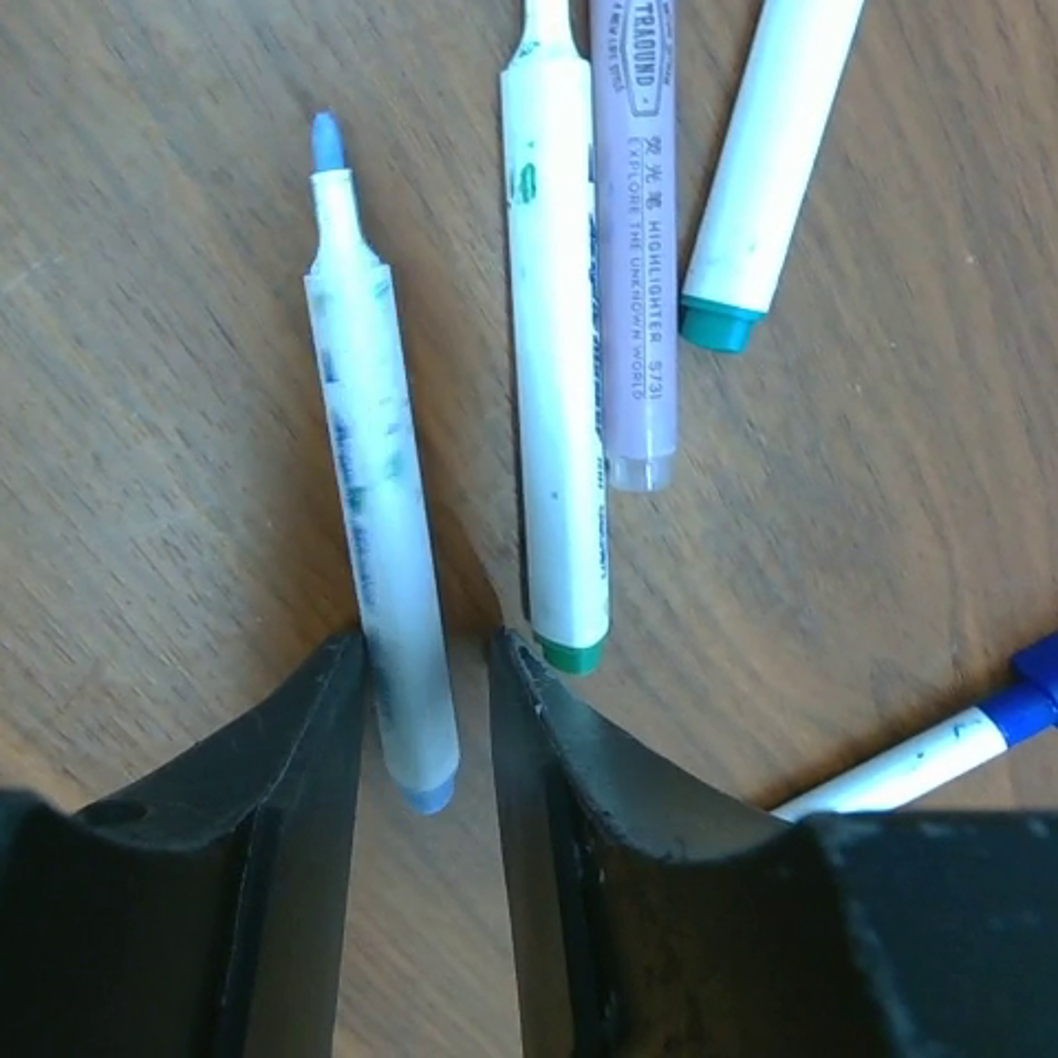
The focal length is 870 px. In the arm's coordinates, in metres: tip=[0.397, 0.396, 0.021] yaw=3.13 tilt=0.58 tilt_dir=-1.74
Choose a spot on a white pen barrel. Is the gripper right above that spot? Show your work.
White pen barrel: pixel (959, 743)
Spot straight below the gripper: (423, 646)
Gap right in the image ~ 0.099 m
Gap up in the image ~ -0.022 m
Image right, in the arm's axes = (cos(yaw), sin(yaw)) = (cos(3.13), sin(3.13)) = (-1.000, 0.012)
Image up, in the arm's axes = (-sin(yaw), cos(yaw)) = (-0.012, -1.000)
Move = gap right * image right + gap up * image up = 0.099 * (-1.000, 0.012) + (-0.022) * (-0.012, -1.000) = (-0.099, 0.023) m
Target = tip + move = (0.397, 0.396) + (-0.099, 0.023) = (0.298, 0.419) m
Length of the move = sqrt((-0.099)**2 + 0.023**2) = 0.102 m
Lined up (within 0.02 m)? 0.102 >= 0.02, so no
